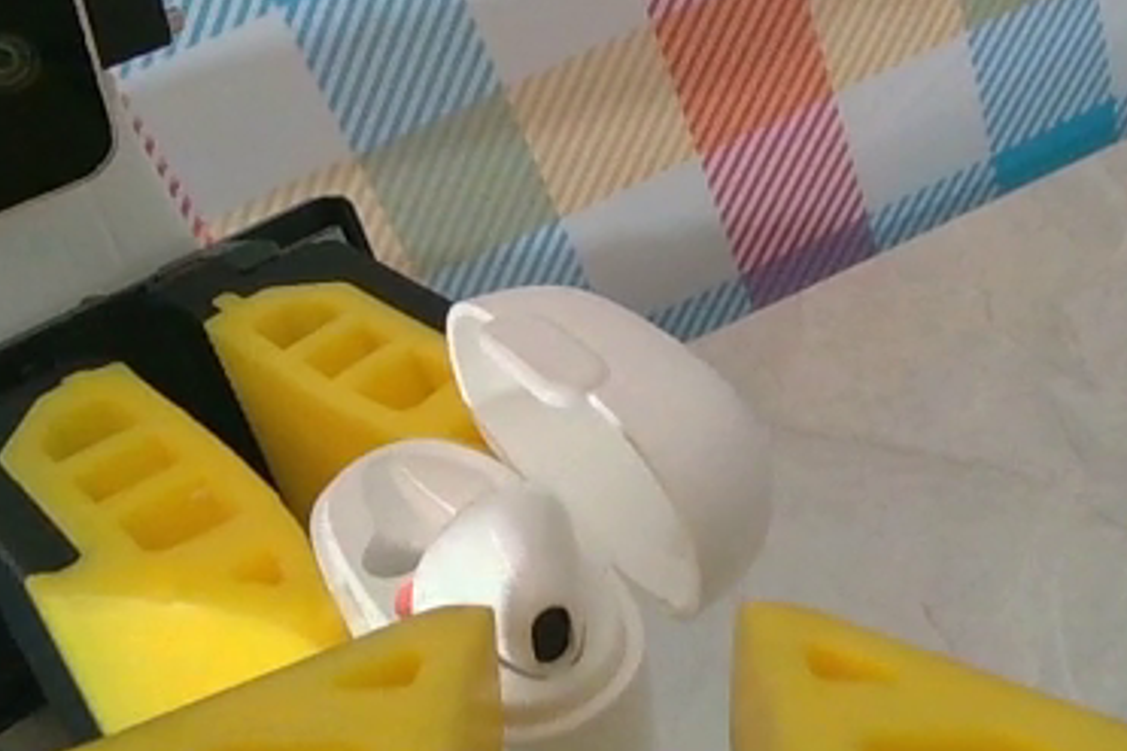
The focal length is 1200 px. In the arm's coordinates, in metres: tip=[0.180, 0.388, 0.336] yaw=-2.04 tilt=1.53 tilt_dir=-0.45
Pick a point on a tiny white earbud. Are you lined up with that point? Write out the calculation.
Tiny white earbud: pixel (508, 554)
Going straight down, the gripper lands at: (640, 724)
Error right in the image ≈ -0.006 m
Error up in the image ≈ 0.007 m
Image right, in the arm's axes = (cos(yaw), sin(yaw)) = (cos(-2.04), sin(-2.04)) = (-0.452, -0.892)
Image up, in the arm's axes = (-sin(yaw), cos(yaw)) = (0.892, -0.452)
Move = error right × image right + error up × image up = -0.006 × (-0.452, -0.892) + 0.007 × (0.892, -0.452) = (0.009, 0.002) m
Goal = tip + move = (0.180, 0.388) + (0.009, 0.002) = (0.189, 0.390) m
Distance to move = √(0.009² + 0.002²) = 0.009 m
Lined up (within 0.02 m)? 0.009 < 0.02, so yes
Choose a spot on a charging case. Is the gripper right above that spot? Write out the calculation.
Charging case: pixel (596, 408)
Going straight down, the gripper lands at: (640, 724)
Error right in the image ≈ 0.002 m
Error up in the image ≈ 0.023 m
Image right, in the arm's axes = (cos(yaw), sin(yaw)) = (cos(-2.04), sin(-2.04)) = (-0.452, -0.892)
Image up, in the arm's axes = (-sin(yaw), cos(yaw)) = (0.892, -0.452)
Move = error right × image right + error up × image up = 0.002 × (-0.452, -0.892) + 0.023 × (0.892, -0.452) = (0.020, -0.012) m
Goal = tip + move = (0.180, 0.388) + (0.020, -0.012) = (0.200, 0.376) m
Distance to move = √(0.020² + (-0.012)²) = 0.023 m
Lined up (within 0.02 m)? 0.023 ≥ 0.02, so no
